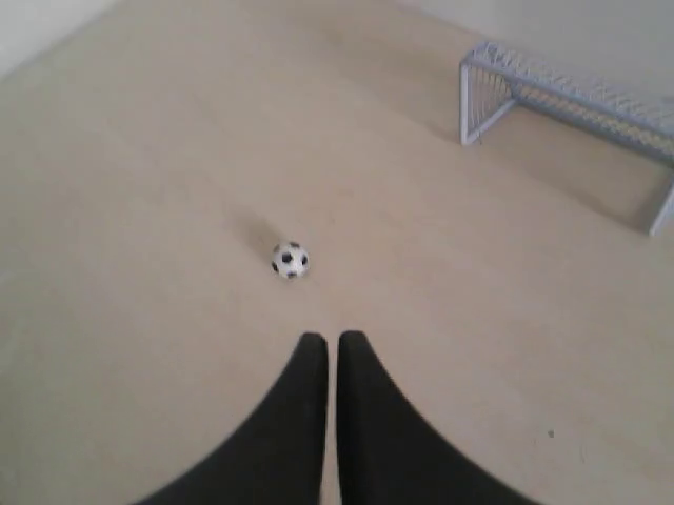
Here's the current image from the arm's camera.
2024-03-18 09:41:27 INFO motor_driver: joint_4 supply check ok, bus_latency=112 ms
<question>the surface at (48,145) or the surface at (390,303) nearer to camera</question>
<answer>The surface at (390,303)</answer>
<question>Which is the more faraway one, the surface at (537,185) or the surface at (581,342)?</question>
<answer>The surface at (537,185)</answer>
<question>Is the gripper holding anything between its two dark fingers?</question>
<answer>No, nothing</answer>
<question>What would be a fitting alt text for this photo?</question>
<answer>A gripper points toward a miniature soccer ball on a pale tan surface, with a small netted goal at the upper right.</answer>
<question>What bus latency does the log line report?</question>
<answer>The log line reports a bus latency of 112 ms.</answer>
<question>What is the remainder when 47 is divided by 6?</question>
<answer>5</answer>
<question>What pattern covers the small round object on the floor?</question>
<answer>Black and white soccer-ball patches</answer>
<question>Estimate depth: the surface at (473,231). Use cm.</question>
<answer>51.4 centimeters</answer>
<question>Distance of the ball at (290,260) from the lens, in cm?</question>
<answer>49.7 centimeters</answer>
